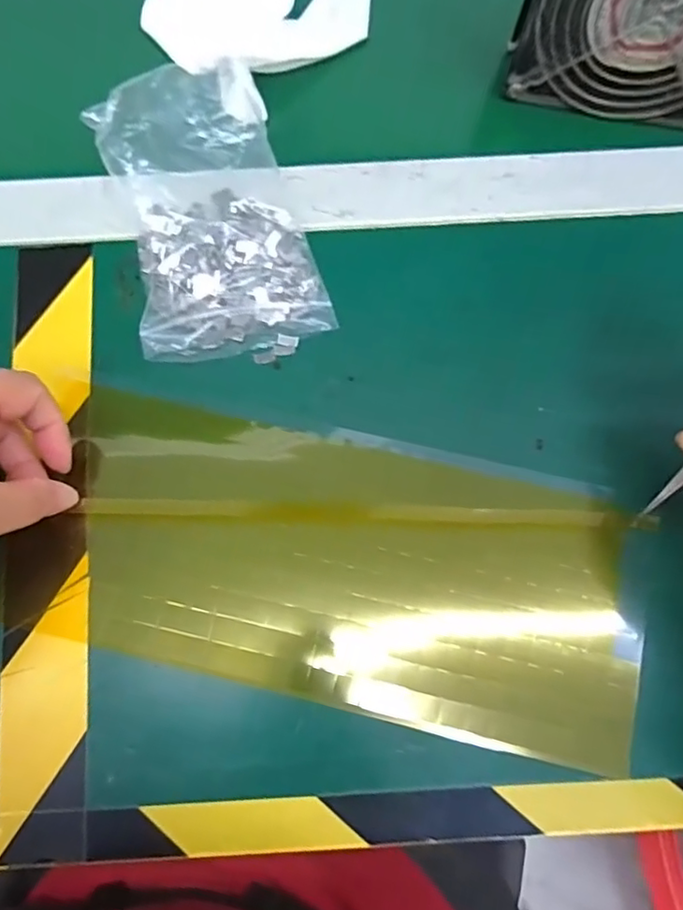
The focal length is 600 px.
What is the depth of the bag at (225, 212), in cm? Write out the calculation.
Endpoints: (163, 64), (261, 361)
True size: about 15.9 cm
Apparent size = sqrt((261 - 163)^2 + (361 - 64)^2) = 313 px
Depth = focal length * true size / apparent size = 600 * 15.9 / 313 = 30.5 cm
